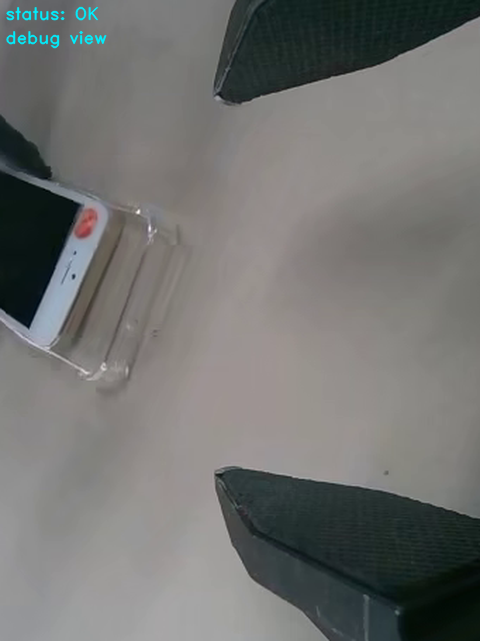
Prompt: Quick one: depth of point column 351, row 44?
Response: 82 millimeters

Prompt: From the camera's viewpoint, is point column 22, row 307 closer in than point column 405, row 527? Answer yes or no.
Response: no

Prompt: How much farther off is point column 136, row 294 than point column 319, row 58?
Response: 90 millimeters

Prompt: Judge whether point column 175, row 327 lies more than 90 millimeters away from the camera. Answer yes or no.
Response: yes

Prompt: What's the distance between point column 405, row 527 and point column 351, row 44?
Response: 68 millimeters

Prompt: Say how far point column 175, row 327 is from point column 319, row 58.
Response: 96 millimeters

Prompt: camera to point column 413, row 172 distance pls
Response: 127 millimeters

